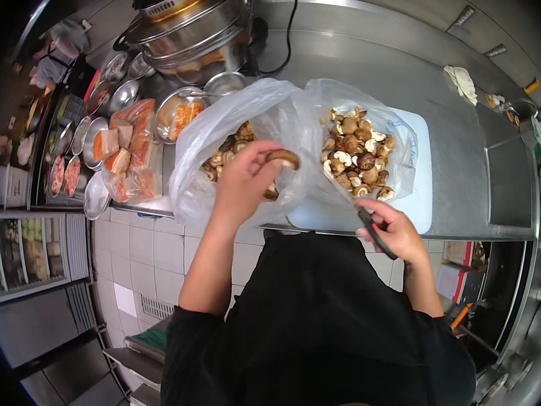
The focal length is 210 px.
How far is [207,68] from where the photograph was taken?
0.461 meters

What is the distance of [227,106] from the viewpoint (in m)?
0.291

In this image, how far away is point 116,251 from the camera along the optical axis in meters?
1.612

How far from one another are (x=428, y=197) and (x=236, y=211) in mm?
497

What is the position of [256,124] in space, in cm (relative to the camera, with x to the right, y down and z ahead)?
(-2.7, -13.7, 34.7)

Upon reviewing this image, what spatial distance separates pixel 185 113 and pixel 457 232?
876mm

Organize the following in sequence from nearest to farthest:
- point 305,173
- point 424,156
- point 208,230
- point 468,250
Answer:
point 208,230 → point 305,173 → point 424,156 → point 468,250

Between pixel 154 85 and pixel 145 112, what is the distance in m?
0.292

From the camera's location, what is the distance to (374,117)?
1.494 feet

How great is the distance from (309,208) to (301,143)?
156 mm

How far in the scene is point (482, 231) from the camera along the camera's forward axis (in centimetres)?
42.9

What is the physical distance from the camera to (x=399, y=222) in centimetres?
28.3

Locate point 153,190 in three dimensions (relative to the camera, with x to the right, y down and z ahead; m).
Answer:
(-0.322, -0.034, 0.506)

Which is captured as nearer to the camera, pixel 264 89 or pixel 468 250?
pixel 264 89

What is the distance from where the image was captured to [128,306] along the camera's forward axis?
1579mm

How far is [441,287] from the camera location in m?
1.152

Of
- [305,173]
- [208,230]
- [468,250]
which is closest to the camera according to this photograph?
[208,230]

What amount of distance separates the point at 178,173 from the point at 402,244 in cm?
37.1

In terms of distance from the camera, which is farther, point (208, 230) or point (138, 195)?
point (138, 195)

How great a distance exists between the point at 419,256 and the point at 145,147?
64.1cm

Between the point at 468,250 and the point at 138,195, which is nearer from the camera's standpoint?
the point at 138,195

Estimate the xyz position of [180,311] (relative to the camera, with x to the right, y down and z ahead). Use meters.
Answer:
(-0.163, 0.191, 0.309)

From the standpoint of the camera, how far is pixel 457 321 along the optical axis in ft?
3.065
